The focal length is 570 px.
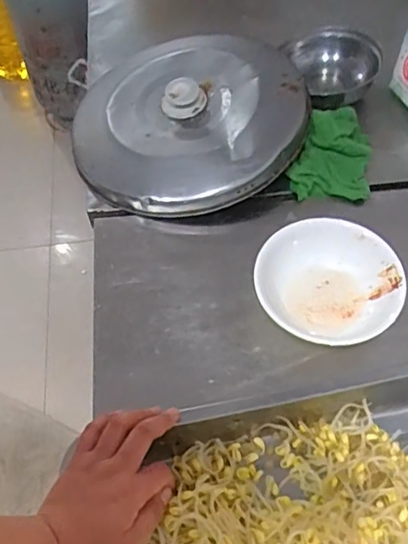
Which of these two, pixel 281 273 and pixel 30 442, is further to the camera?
pixel 30 442

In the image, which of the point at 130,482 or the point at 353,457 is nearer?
the point at 130,482

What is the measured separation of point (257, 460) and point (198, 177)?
1.161 ft

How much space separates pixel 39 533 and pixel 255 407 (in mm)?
217

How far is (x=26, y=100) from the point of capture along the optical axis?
255.8 centimetres

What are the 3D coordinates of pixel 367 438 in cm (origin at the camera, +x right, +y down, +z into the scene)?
(15.5, 15.8, 53.5)

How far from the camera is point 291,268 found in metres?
0.64

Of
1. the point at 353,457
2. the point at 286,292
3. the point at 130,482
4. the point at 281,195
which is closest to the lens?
the point at 130,482

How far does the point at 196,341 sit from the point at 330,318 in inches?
5.82

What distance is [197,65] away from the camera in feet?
2.69

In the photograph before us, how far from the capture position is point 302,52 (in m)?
0.90

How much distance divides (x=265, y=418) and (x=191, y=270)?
0.673 ft

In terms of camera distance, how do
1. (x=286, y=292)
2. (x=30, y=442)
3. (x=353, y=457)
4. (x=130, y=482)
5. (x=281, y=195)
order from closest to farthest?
(x=130, y=482)
(x=353, y=457)
(x=286, y=292)
(x=281, y=195)
(x=30, y=442)

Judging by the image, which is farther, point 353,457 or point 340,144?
point 340,144

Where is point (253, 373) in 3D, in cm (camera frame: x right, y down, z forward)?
(5.2, 10.7, 59.3)

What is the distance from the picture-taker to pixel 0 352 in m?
1.88

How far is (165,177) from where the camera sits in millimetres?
725

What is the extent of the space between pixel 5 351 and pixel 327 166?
146.1 centimetres

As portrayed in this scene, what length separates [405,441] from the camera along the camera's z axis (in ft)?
1.79

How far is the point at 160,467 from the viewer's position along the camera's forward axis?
0.47m

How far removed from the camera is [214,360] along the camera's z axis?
60.0cm

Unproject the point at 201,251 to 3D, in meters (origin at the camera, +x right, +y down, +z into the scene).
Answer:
(-0.004, -0.024, 0.684)

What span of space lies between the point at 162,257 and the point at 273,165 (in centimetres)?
18.0
